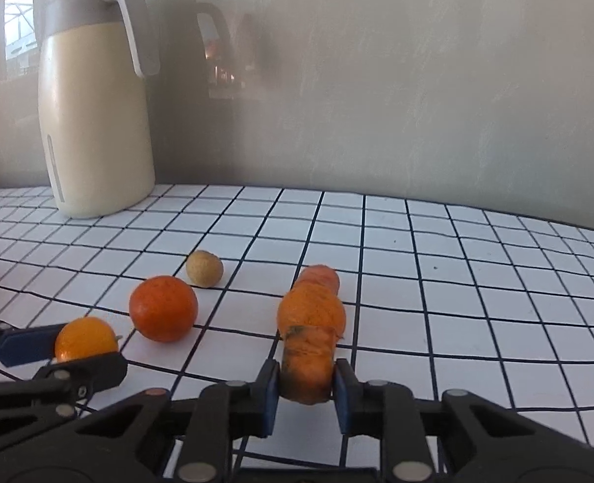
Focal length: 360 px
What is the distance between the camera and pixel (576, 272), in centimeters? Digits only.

28

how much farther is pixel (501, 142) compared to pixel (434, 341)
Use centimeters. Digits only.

17

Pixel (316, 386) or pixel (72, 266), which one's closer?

pixel (316, 386)

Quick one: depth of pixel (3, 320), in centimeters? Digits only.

22

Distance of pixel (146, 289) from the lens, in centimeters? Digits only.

20

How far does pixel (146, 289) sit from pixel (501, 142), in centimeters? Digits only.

40

